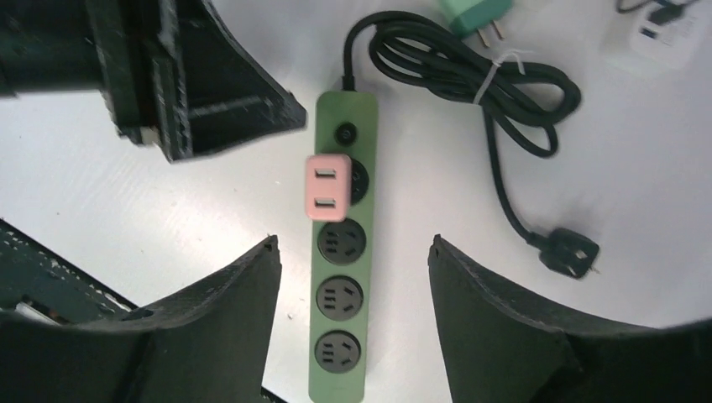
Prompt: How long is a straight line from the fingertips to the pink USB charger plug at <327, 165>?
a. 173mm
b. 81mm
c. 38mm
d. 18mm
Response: b. 81mm

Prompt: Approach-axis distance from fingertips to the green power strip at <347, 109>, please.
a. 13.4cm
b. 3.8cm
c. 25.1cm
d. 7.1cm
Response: a. 13.4cm

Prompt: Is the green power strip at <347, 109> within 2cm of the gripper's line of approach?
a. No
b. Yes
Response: a. No

